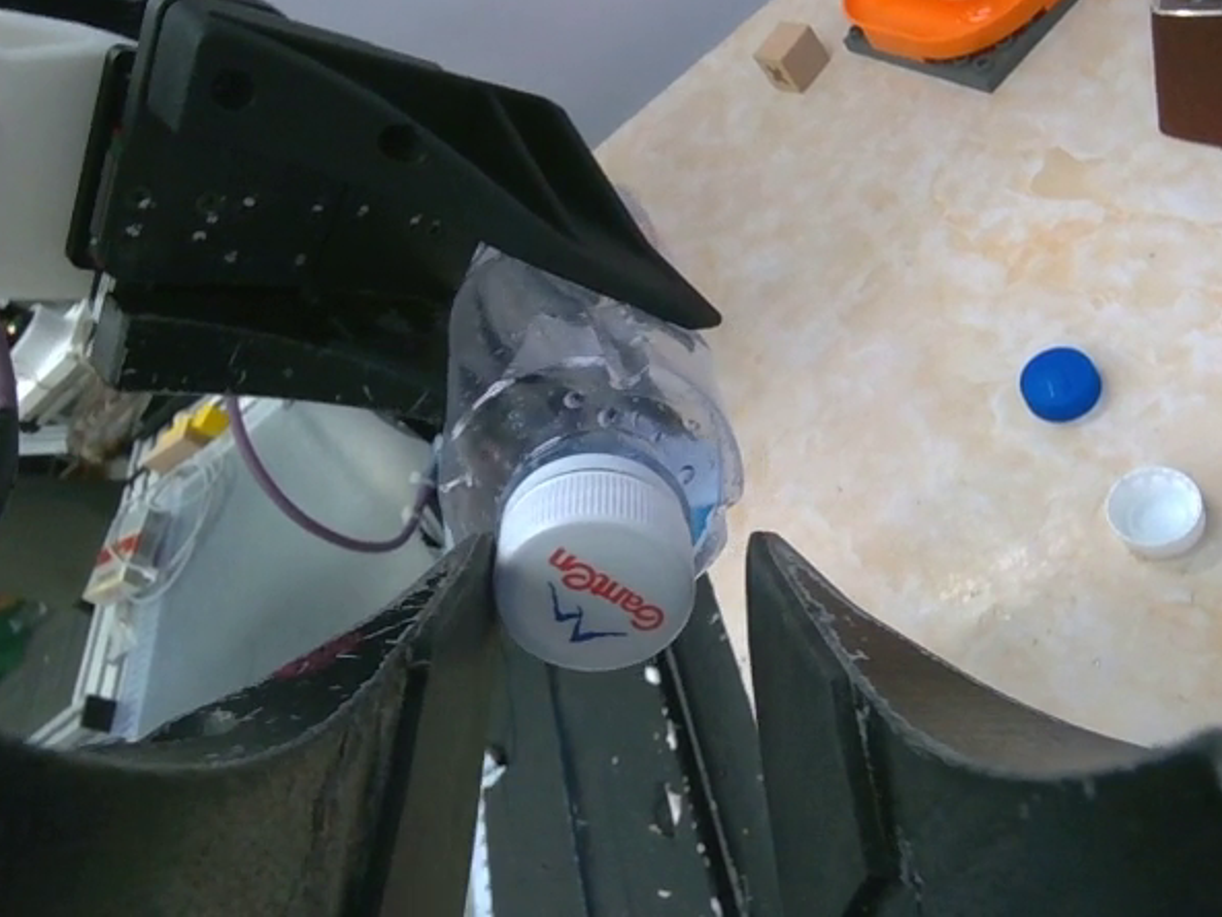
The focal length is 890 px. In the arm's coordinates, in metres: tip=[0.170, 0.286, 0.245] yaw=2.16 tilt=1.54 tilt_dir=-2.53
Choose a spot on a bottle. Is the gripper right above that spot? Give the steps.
Bottle: at (592, 454)
Going straight down, the gripper lands at: (625, 551)
Offset right in the image: about 0.004 m
Offset up in the image: about 0.009 m
Image right, in the arm's axes = (cos(yaw), sin(yaw)) = (cos(2.16), sin(2.16)) = (-0.556, 0.831)
Image up, in the arm's axes = (-sin(yaw), cos(yaw)) = (-0.831, -0.556)
Move = offset right * image right + offset up * image up = 0.004 * (-0.556, 0.831) + 0.009 * (-0.831, -0.556) = (-0.010, -0.002) m
Goal = tip + move = (0.170, 0.286) + (-0.010, -0.002) = (0.160, 0.284) m
Length of the move = sqrt((-0.010)^2 + (-0.002)^2) = 0.010 m
Lined up (within 0.02 m)? 0.010 < 0.02, so yes
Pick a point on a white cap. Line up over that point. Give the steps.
White cap: at (596, 565)
Going straight down, the gripper lands at: (625, 551)
Offset right in the image: about 0.004 m
Offset up in the image: about -0.010 m
Image right, in the arm's axes = (cos(yaw), sin(yaw)) = (cos(2.16), sin(2.16)) = (-0.556, 0.831)
Image up, in the arm's axes = (-sin(yaw), cos(yaw)) = (-0.831, -0.556)
Move = offset right * image right + offset up * image up = 0.004 * (-0.556, 0.831) + (-0.010) * (-0.831, -0.556) = (0.006, 0.009) m
Goal = tip + move = (0.170, 0.286) + (0.006, 0.009) = (0.176, 0.295) m
Length of the move = sqrt(0.006^2 + 0.009^2) = 0.011 m
Lined up to begin with (within 0.02 m)? 0.011 < 0.02, so yes
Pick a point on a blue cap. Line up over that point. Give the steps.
Blue cap: at (1058, 380)
Going straight down, the gripper lands at: (625, 551)
Offset right in the image: about 0.058 m
Offset up in the image: about 0.163 m
Image right, in the arm's axes = (cos(yaw), sin(yaw)) = (cos(2.16), sin(2.16)) = (-0.556, 0.831)
Image up, in the arm's axes = (-sin(yaw), cos(yaw)) = (-0.831, -0.556)
Move = offset right * image right + offset up * image up = 0.058 * (-0.556, 0.831) + 0.163 * (-0.831, -0.556) = (-0.168, -0.042) m
Goal = tip + move = (0.170, 0.286) + (-0.168, -0.042) = (0.002, 0.244) m
Length of the move = sqrt((-0.168)^2 + (-0.042)^2) = 0.173 m
Lined up to begin with (within 0.02 m)? 0.173 >= 0.02, so no
